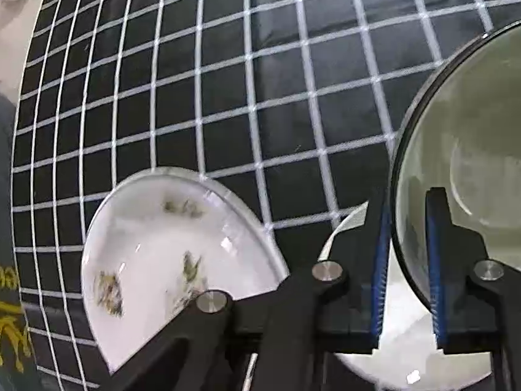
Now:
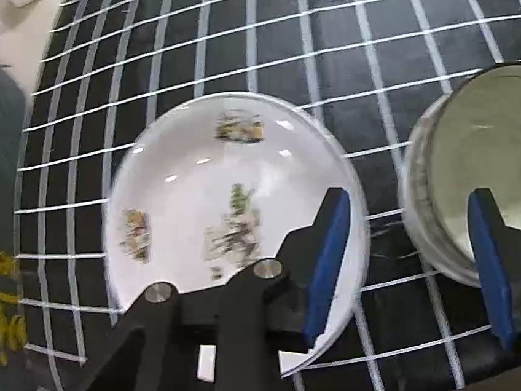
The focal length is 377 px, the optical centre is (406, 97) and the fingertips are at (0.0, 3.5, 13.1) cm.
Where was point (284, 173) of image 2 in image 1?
[223, 248]
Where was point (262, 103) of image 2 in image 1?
[197, 185]
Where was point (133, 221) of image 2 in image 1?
[106, 281]
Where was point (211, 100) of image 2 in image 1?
[157, 177]
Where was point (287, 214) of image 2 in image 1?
[228, 283]
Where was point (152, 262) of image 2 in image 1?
[125, 317]
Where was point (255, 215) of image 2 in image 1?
[204, 282]
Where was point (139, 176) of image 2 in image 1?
[107, 241]
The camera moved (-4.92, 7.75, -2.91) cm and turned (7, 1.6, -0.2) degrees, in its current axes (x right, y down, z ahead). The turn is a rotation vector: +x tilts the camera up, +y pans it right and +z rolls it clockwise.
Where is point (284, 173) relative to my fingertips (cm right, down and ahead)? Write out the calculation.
In image 1: (223, 248)
Lens distortion: too large to triangulate
Depth by eye ≈ 23.1 cm
Right of the camera ≈ -7.9 cm
Down from the camera ≈ 4.9 cm
From the fingertips = (right, down, depth) − fingertips = (-7.9, 4.9, 23.1) − (0.0, 3.5, 13.1) = (-7.9, 1.4, 10.0) cm
Between the fingers? no
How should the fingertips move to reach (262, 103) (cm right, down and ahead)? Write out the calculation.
In image 1: (197, 185)
Lens distortion: too large to triangulate
Depth by eye ≈ 22.8 cm
Right of the camera ≈ -9.2 cm
Down from the camera ≈ 0.4 cm
From the fingertips = (right, down, depth) − fingertips = (-9.2, 0.4, 22.8) − (0.0, 3.5, 13.1) = (-9.2, -3.1, 9.7) cm
Between the fingers? no
